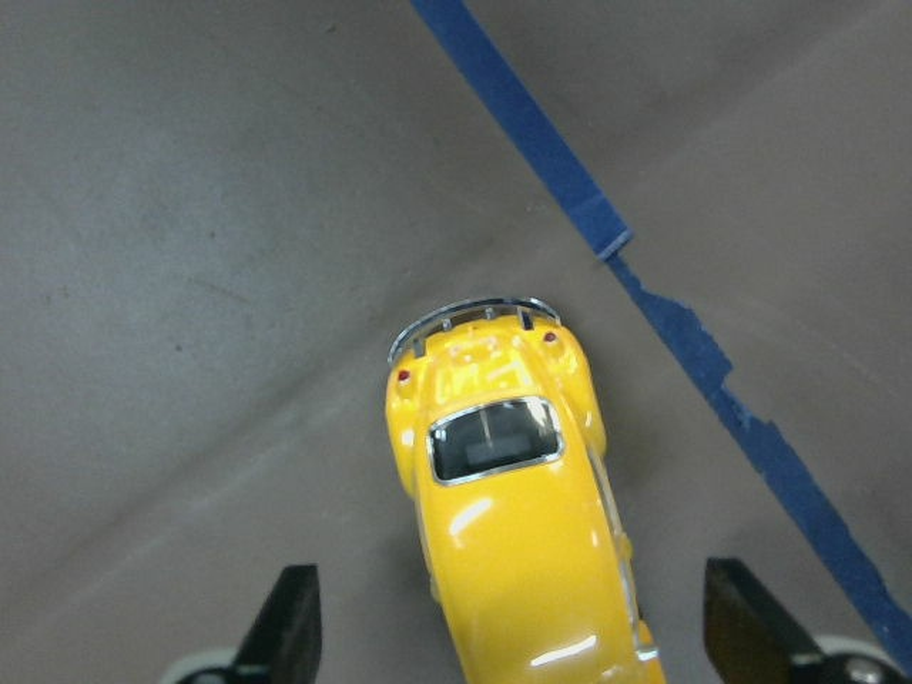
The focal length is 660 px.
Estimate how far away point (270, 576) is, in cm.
17.7
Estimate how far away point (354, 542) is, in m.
0.175
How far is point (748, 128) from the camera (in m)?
0.158
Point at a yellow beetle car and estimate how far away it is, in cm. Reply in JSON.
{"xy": [495, 426], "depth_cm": 13.7}
